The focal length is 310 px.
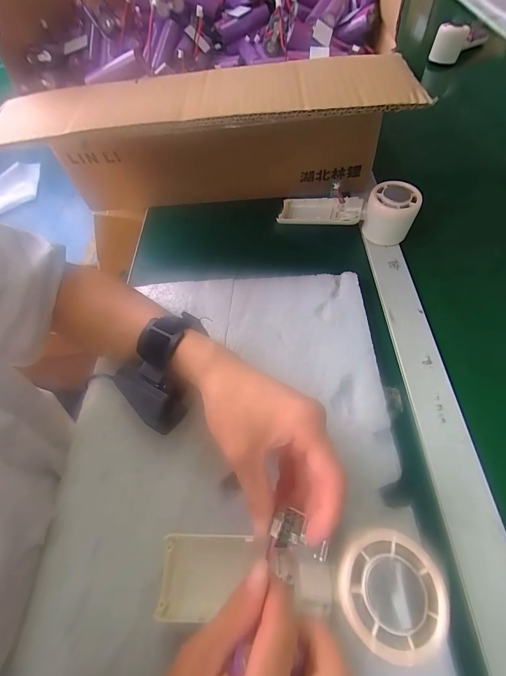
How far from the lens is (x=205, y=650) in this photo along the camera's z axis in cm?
17.2

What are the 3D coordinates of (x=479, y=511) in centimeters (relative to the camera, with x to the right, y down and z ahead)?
(17.2, 13.0, 24.4)

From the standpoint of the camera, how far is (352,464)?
0.260 metres

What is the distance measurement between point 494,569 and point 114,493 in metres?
0.283

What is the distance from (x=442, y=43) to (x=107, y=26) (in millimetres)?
639

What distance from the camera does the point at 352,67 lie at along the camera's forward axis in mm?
260

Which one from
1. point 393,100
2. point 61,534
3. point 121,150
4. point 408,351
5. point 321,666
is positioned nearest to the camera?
point 321,666

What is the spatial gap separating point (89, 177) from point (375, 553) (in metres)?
0.492

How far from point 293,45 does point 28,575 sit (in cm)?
53.3

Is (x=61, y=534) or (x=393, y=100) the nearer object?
(x=393, y=100)

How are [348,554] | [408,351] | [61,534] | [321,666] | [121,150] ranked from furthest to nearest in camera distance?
[121,150] → [408,351] → [61,534] → [348,554] → [321,666]

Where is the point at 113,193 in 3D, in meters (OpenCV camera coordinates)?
(-0.197, -0.205, 0.421)

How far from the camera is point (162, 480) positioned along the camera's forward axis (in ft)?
0.867

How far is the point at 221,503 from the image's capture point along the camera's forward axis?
0.839ft

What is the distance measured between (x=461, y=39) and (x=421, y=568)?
88.1 cm

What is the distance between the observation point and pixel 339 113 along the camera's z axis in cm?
23.3

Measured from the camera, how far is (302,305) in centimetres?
32.7

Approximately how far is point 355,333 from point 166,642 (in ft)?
0.887

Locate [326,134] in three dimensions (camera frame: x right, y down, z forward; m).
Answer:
(0.083, -0.230, 0.330)

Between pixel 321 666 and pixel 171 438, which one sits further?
pixel 171 438

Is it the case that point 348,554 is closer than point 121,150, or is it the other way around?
point 348,554

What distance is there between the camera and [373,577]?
0.598 ft

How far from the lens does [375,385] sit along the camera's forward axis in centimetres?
28.5
